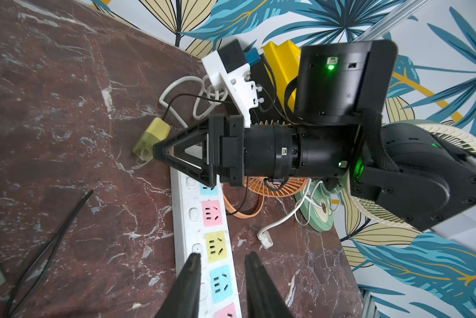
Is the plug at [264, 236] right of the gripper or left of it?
Right.

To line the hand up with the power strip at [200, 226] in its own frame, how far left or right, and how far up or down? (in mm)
Left 29 mm / down 100 mm.

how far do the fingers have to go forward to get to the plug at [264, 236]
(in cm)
16.8 cm.

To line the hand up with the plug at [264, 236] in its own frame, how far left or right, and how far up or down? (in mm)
Right 77 mm / down 179 mm.

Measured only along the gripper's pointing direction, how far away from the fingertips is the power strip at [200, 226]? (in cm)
11.6 cm.

